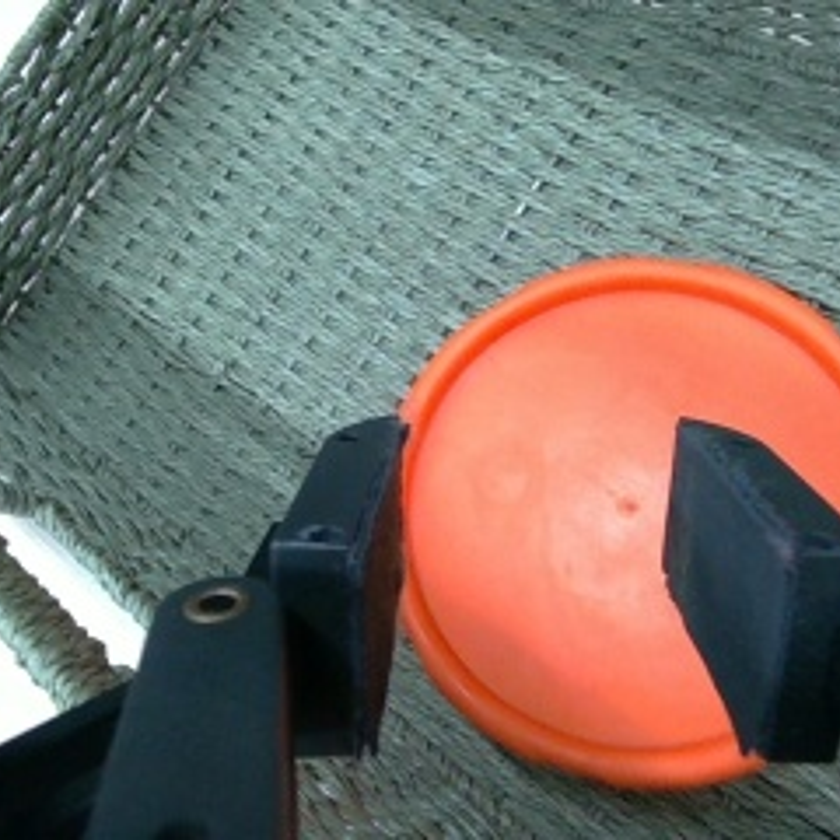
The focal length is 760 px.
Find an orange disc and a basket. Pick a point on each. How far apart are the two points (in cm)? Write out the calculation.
Orange disc: at (628, 344), depth ≈ 23.3 cm
Basket: at (78, 288), depth ≈ 33.3 cm
Gap across the image ≈ 22.2 cm
Depth gap = 33.3 − 23.3 = 10.0 cm
Total distance = √(gap across the image² + depth gap²) = √(22.2² + 10.0²) = 24.3 cm
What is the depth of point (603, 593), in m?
0.221
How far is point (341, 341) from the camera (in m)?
0.286
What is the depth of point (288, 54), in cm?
32.9
